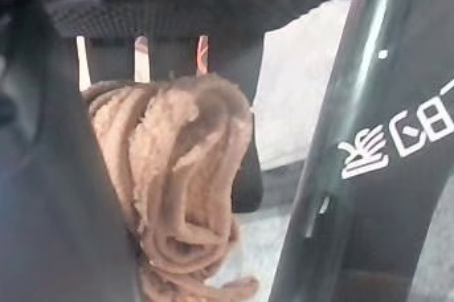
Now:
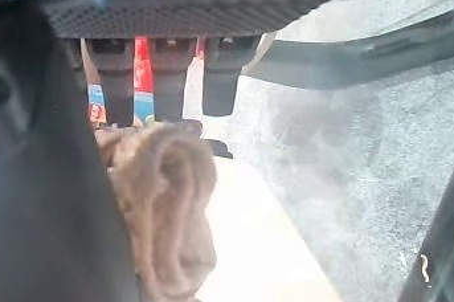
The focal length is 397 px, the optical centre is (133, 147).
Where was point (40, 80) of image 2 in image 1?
on the gripper
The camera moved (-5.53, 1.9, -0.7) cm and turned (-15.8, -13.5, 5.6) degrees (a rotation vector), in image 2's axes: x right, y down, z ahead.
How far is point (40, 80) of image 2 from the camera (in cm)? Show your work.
Same point in image 1: it moves with the camera, so can't triangulate
Estimated depth ≈ 5.5 cm
